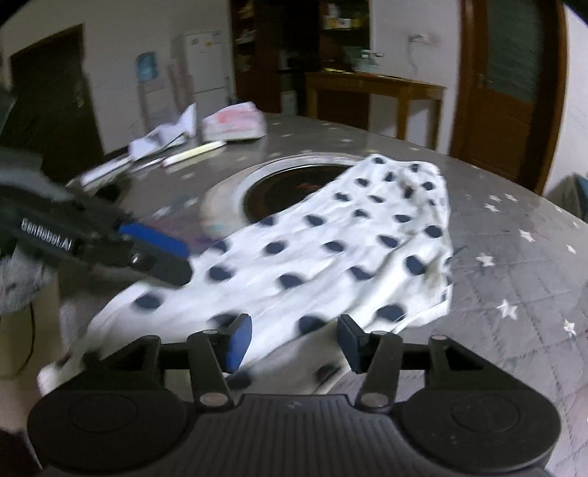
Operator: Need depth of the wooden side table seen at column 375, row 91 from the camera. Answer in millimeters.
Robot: That's 1344 millimeters.
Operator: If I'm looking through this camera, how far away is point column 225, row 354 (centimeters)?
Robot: About 9.8 centimeters.
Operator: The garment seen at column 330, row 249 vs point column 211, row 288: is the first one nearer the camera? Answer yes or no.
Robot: no
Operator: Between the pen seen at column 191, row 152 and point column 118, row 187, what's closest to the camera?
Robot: I'd say point column 118, row 187.
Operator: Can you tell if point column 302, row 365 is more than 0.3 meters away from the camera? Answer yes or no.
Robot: no
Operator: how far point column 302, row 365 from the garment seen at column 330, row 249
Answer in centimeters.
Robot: Close to 11.9 centimeters.
